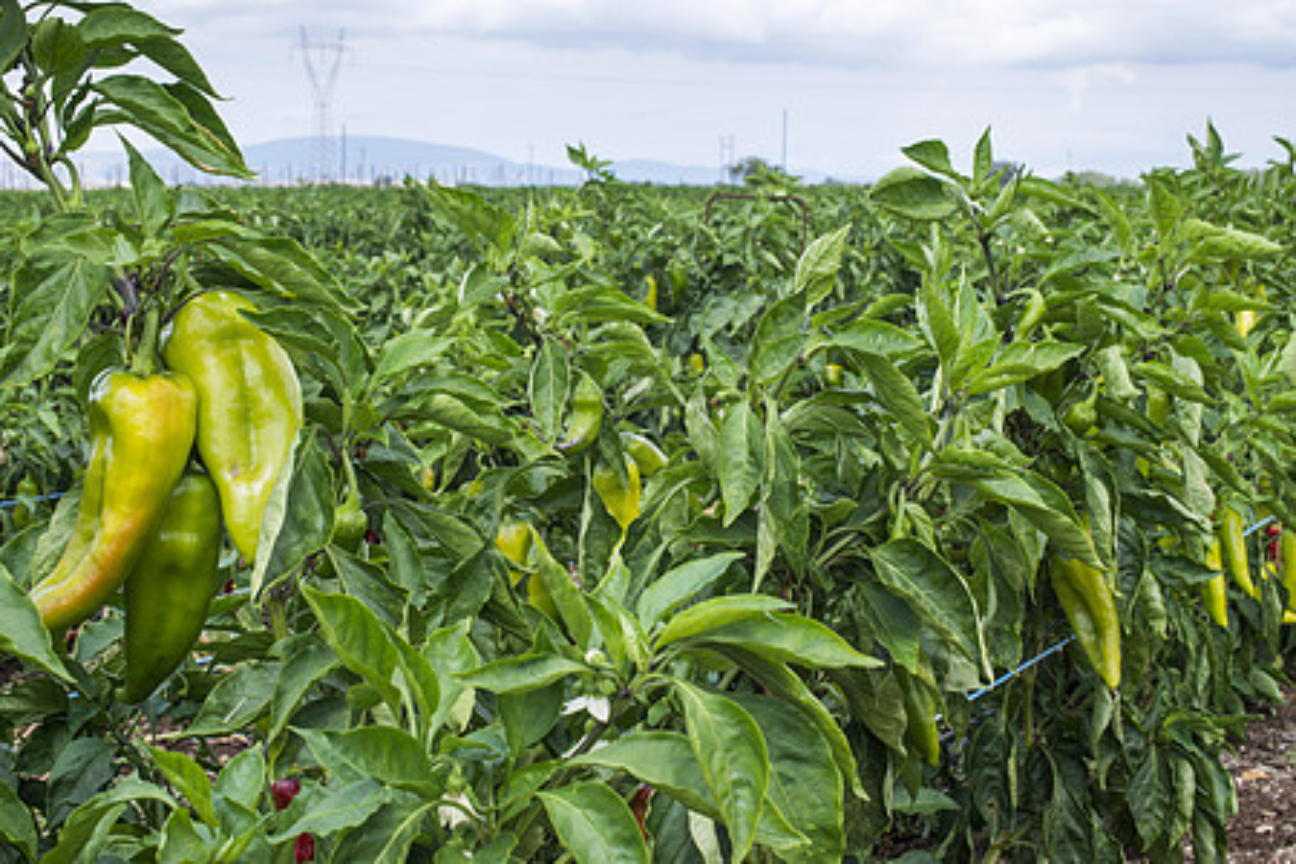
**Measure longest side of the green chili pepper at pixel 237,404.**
About 14.3 centimetres.

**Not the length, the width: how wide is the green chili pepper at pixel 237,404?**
About 5.5 centimetres.

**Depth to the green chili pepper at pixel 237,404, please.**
About 102.1 centimetres.

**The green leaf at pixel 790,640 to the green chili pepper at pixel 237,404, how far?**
About 31.8 centimetres.

